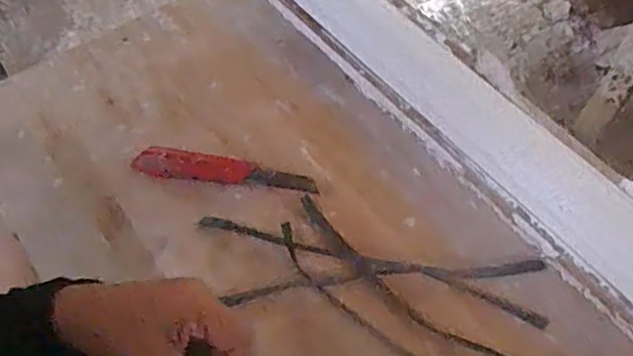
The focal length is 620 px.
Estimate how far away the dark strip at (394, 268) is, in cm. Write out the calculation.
Opposite edges: (221, 297), (545, 327)
True size across the line of sight ~ 32.1 cm
Size in pixels = sqrt((545 - 221)**2 + (327 - 297)**2) = 325 px
Distance from the camera = focal length * true size / size in pixels = 620 * 32.1 / 325 = 61.2 cm
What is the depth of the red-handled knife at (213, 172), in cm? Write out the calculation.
Opposite edges: (131, 161), (314, 181)
True size across the line of sight ~ 19.7 cm
Size in pixels = sqrt((314 - 131)**2 + (181 - 161)**2) = 184 px
Distance from the camera = focal length * true size / size in pixels = 620 * 19.7 / 184 = 66.4 cm
